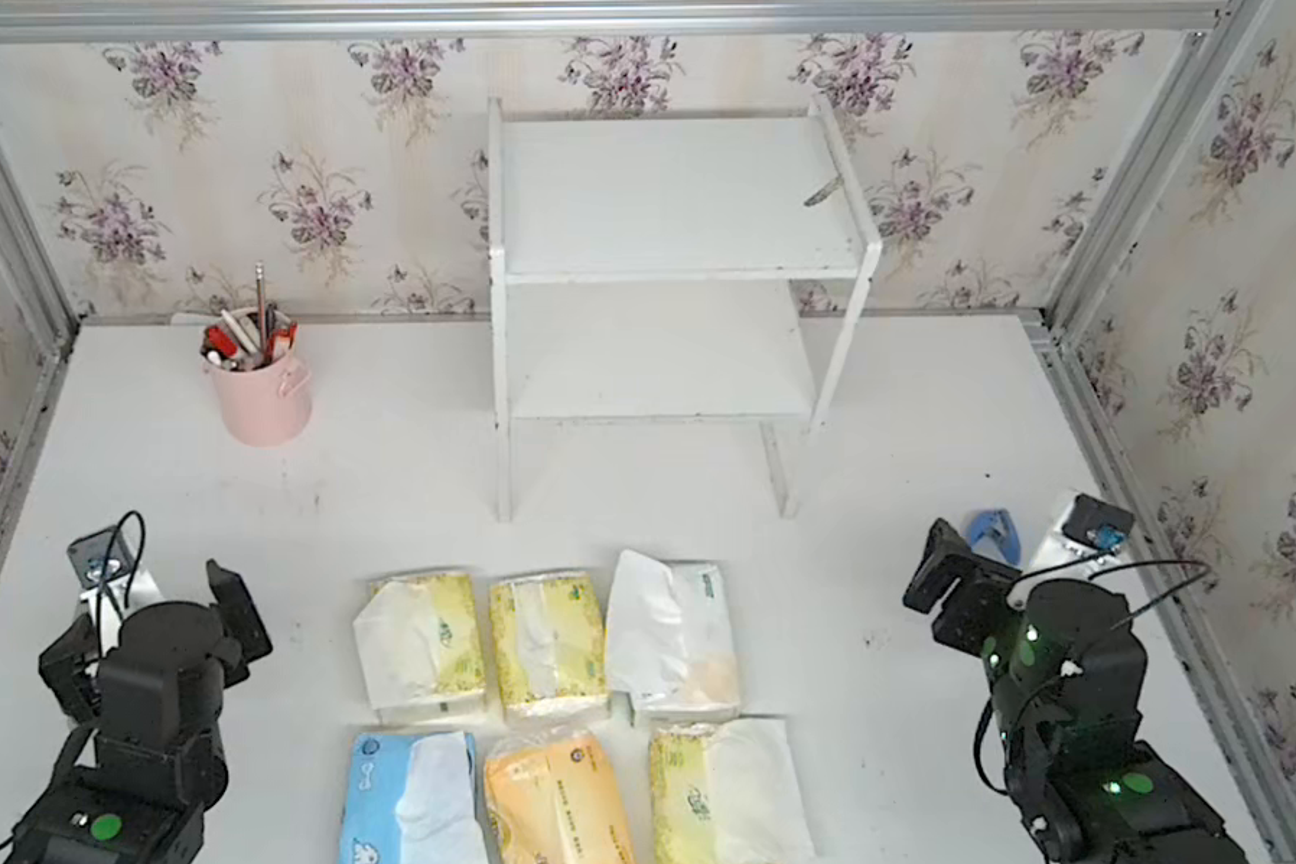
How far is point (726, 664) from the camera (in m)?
0.90
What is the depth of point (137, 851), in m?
0.55
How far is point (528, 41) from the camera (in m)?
1.02
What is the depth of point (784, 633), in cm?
95.9
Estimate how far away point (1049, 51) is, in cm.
103.2
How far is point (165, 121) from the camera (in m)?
1.07
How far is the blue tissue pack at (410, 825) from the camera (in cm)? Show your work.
True size ≈ 11.4 cm
Opposite edges: (336, 825), (484, 825)
Apparent size = 484 - 336 = 148 px
Focal length ≈ 1050 px
Depth = focal length · true size / apparent size = 1050 · 11.4 / 148 = 80.9 cm
